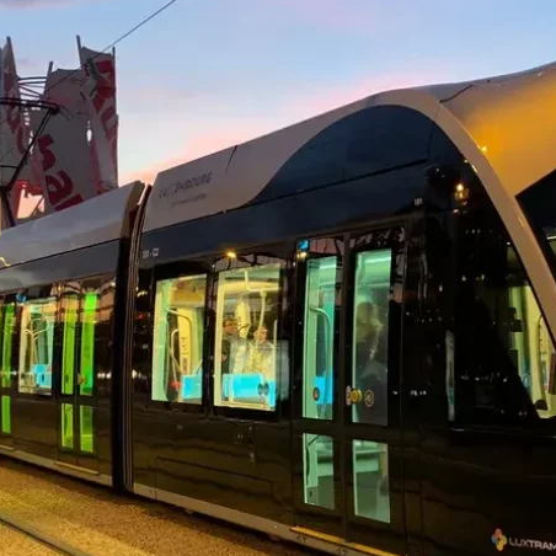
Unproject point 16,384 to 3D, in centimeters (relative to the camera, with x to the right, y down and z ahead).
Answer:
(-346, 141, 1520)

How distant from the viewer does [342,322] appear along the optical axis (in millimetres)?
7373

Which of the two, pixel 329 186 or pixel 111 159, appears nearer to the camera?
pixel 329 186

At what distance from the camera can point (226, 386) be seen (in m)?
9.10

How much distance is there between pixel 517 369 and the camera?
5.85m

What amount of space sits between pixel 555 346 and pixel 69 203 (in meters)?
25.1

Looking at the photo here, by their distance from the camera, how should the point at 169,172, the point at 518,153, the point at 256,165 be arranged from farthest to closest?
the point at 169,172, the point at 256,165, the point at 518,153

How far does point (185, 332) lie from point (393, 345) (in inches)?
138

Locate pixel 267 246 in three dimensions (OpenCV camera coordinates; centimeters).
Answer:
(-8, -24, 856)

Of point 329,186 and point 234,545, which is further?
point 234,545

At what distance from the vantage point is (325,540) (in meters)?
7.62

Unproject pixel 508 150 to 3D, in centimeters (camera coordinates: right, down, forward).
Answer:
(124, -69, 599)

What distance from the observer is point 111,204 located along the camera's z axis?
1216 cm

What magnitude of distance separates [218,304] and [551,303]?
420cm

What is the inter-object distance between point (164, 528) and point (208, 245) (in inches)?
106

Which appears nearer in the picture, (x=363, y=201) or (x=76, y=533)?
(x=363, y=201)

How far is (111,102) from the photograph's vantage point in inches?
1177

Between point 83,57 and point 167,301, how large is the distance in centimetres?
2118

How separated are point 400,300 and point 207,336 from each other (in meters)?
3.09

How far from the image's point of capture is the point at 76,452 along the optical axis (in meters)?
12.7

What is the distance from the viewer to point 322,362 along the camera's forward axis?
7664 millimetres

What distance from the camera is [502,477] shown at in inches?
232

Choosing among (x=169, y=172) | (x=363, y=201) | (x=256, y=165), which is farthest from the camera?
(x=169, y=172)
